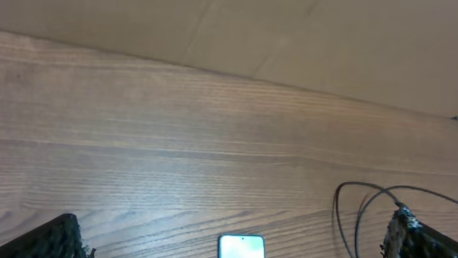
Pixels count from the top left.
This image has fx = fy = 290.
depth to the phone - 0.443 metres
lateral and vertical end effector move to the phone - 0.024 metres to the right and 0.286 metres down
